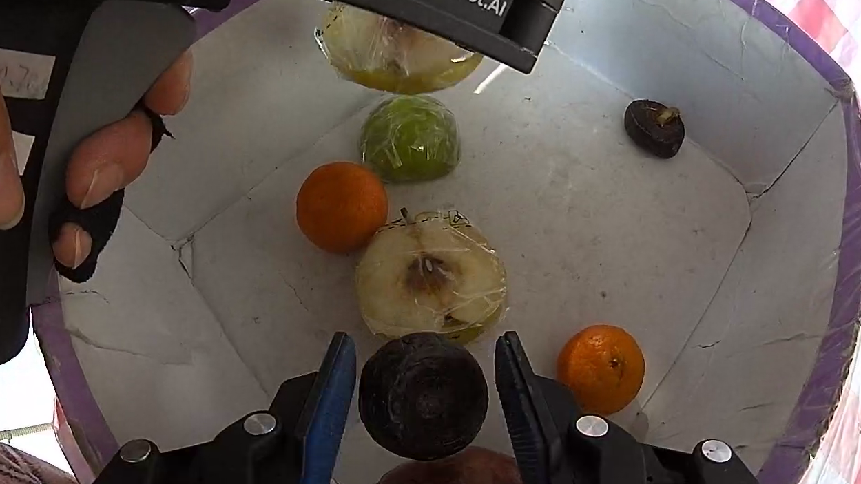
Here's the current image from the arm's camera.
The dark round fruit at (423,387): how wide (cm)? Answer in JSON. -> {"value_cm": 3.3}
